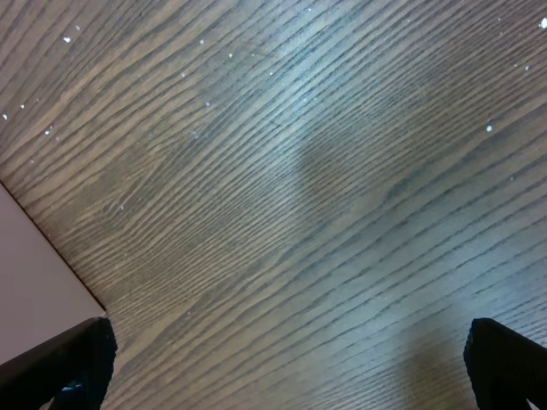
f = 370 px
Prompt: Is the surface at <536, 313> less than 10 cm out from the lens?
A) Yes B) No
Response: B)

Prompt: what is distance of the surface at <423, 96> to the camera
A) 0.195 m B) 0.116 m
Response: A)

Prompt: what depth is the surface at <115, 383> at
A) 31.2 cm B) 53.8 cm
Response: A)

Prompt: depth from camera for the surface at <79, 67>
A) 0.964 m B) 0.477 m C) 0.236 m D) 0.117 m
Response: C)

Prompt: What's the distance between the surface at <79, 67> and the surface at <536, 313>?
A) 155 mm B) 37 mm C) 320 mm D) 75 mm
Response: C)

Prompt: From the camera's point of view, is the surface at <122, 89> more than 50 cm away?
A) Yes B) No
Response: B)

